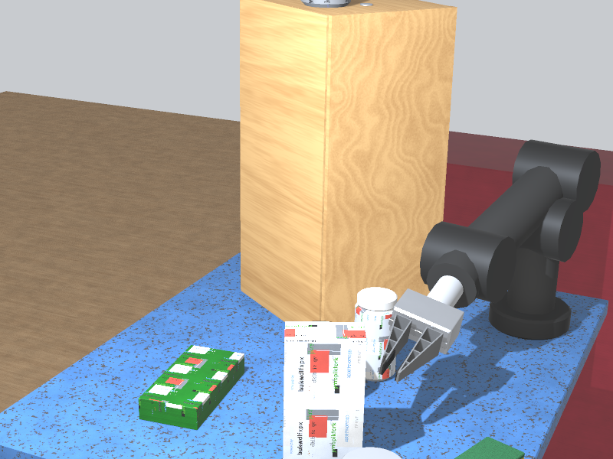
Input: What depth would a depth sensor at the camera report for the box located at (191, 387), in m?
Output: 1.45 m.
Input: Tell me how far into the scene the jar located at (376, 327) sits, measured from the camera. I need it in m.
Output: 1.51 m.
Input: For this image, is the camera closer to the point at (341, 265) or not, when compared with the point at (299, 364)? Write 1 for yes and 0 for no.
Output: 0
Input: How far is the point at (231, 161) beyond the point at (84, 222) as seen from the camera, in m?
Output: 0.99 m.
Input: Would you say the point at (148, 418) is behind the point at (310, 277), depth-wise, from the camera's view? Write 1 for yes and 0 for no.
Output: 0
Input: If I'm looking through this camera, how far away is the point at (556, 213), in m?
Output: 1.63 m.
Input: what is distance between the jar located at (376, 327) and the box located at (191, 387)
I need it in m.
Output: 0.28 m.
